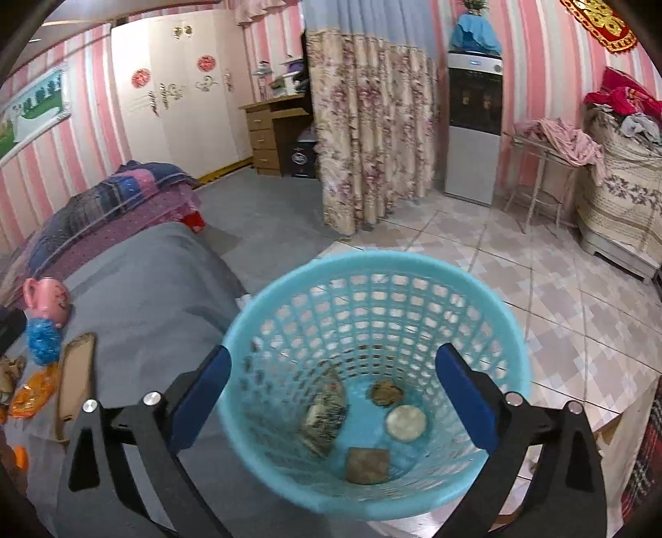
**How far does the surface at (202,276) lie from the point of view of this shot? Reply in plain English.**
From the viewpoint of this photo, the surface at (202,276) is 32.7 centimeters away.

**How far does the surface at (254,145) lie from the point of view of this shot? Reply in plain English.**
From the viewpoint of this photo, the surface at (254,145) is 218.0 centimeters away.

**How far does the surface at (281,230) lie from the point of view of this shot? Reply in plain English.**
From the viewpoint of this photo, the surface at (281,230) is 138.0 centimeters away.

